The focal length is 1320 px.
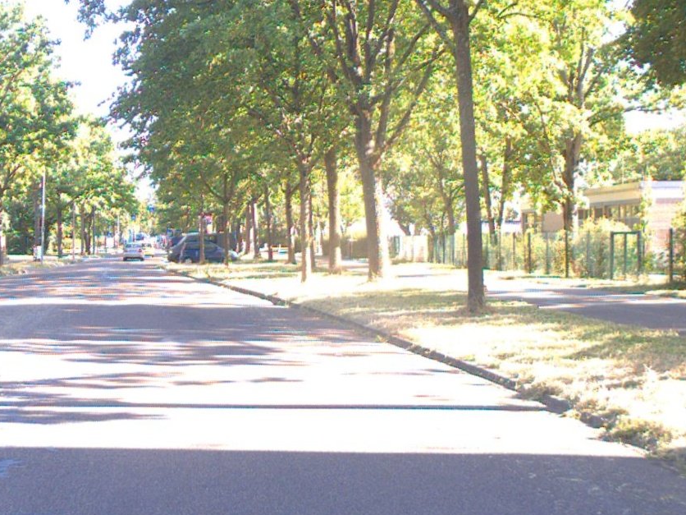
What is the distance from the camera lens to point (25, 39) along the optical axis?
61391mm

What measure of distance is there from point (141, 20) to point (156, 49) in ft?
15.3

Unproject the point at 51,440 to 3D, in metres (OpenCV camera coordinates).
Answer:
(-2.22, 1.33, 9.96)

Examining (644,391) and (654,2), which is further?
(654,2)

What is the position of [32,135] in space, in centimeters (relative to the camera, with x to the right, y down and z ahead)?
(-1575, -586, 6600)

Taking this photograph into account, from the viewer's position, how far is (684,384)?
1211cm

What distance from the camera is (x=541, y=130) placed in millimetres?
49538

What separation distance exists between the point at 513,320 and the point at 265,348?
5.00 metres

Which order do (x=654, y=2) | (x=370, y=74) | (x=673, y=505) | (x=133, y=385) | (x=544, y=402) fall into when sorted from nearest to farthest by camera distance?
(x=673, y=505), (x=544, y=402), (x=133, y=385), (x=654, y=2), (x=370, y=74)

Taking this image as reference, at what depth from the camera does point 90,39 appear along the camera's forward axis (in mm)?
34232

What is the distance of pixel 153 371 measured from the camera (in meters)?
15.4

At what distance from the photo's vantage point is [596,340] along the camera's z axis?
18.3m

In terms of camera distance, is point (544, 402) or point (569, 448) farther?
point (544, 402)

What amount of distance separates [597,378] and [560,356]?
2494 mm

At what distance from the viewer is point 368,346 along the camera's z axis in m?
19.8

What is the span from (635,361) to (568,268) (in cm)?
3190

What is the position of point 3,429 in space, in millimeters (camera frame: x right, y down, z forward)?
(-2741, 1337, 10543)

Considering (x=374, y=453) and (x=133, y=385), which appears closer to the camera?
(x=374, y=453)

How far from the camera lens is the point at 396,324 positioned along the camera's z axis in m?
22.4

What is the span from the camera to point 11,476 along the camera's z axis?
8.42 meters

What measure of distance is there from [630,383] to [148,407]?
4484mm

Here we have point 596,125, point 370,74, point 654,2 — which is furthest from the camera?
point 596,125

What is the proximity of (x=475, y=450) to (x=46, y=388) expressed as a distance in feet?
17.5
